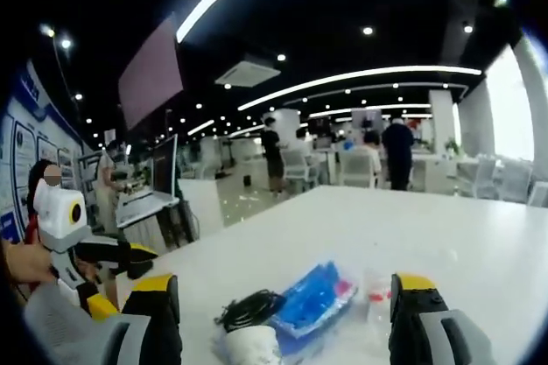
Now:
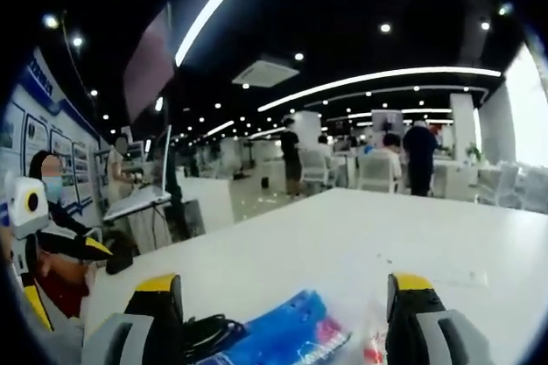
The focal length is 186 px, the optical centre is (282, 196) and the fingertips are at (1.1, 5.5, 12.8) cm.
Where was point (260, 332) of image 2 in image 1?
[296, 296]
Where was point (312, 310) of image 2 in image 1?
[329, 276]
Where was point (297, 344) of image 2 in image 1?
[323, 300]
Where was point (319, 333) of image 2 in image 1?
[336, 291]
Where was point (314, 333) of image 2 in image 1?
[333, 292]
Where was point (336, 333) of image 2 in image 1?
[347, 289]
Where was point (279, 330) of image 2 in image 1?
[309, 293]
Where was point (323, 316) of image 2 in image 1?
[337, 279]
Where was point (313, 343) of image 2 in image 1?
[333, 298]
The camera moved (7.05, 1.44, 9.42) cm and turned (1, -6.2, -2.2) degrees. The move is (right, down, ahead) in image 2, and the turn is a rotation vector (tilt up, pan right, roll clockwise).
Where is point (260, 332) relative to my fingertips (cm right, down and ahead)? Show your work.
In image 1: (296, 296)
Lens distortion: too large to triangulate
Depth ≈ 15.9 cm
Right of the camera ≈ -2.3 cm
Down from the camera ≈ 14.5 cm
From the fingertips = (right, down, depth) - fingertips = (-2.3, 14.5, 15.9) - (1.1, 5.5, 12.8) = (-3.4, 9.0, 3.1) cm
Between the fingers? no
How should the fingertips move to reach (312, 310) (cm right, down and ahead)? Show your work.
In image 1: (329, 276)
Lens distortion: large, but it mostly cancels out here
With the camera's turn undone = (329, 276) rotated by (-1, 6.2, 2.2) degrees = (348, 285)
Shift in x = 348 - 312 = 36 px
Pixels from centre = 348 - 282 = 66 px
Depth = (focal length × move right - pixels from centre × move ahead) / shift = (186 × 7.05 - 66 × 9.42) / 36 = (1311.3 - 621.72) / 36 = 689.58 / 36 = 19.2 cm
Right of the camera ≈ 3.7 cm
Down from the camera ≈ 13.8 cm
From the fingertips = (right, down, depth) - fingertips = (3.7, 13.8, 19.2) - (1.1, 5.5, 12.8) = (2.6, 8.3, 6.4) cm
Between the fingers? no
